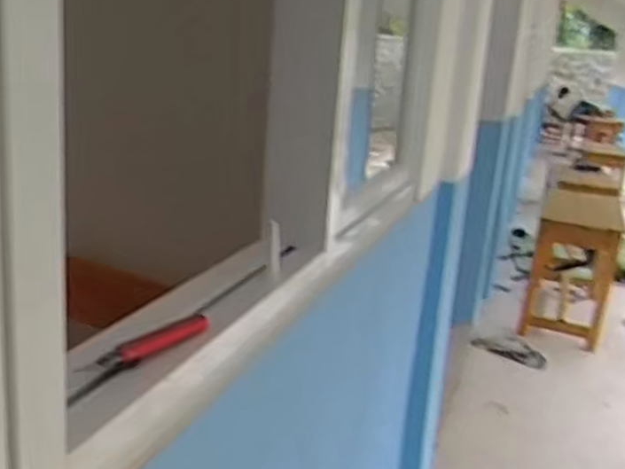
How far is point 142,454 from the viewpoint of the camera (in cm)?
54.3

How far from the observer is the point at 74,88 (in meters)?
0.92

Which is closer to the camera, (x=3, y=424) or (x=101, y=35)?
(x=3, y=424)

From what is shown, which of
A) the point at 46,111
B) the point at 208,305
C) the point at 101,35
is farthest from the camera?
the point at 101,35

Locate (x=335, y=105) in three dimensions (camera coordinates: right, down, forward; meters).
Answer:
(0.030, -0.167, 0.934)

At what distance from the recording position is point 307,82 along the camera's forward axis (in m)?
0.94

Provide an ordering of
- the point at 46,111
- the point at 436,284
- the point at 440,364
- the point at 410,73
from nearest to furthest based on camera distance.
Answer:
1. the point at 46,111
2. the point at 410,73
3. the point at 436,284
4. the point at 440,364

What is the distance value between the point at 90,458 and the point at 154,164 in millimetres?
550

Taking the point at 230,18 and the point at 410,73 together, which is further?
the point at 410,73

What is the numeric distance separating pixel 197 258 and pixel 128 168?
159 millimetres

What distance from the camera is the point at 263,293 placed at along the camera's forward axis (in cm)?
82.2

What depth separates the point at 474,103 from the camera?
6.033 feet

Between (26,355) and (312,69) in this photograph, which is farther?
(312,69)

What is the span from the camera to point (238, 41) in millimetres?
937

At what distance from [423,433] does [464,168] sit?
781 mm

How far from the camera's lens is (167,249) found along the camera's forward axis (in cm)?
100.7

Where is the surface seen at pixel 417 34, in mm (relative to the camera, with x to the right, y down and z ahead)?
(205, -394, 1425)

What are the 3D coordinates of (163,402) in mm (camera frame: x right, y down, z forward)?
(-121, 137, 576)

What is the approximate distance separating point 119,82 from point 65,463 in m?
0.59

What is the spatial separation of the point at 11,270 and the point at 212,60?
1.964 ft

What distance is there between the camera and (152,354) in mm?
625

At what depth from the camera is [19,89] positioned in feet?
1.23

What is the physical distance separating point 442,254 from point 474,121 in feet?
1.15
